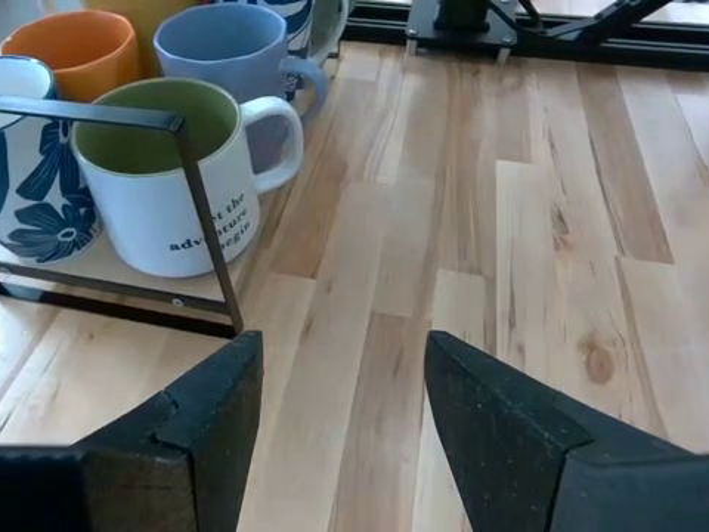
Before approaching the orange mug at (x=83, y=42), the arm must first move 17.4 cm to the left and 9.4 cm up.
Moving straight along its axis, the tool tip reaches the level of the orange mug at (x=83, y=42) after 28.2 cm.
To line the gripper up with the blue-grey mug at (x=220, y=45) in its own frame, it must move 9.1 cm up.
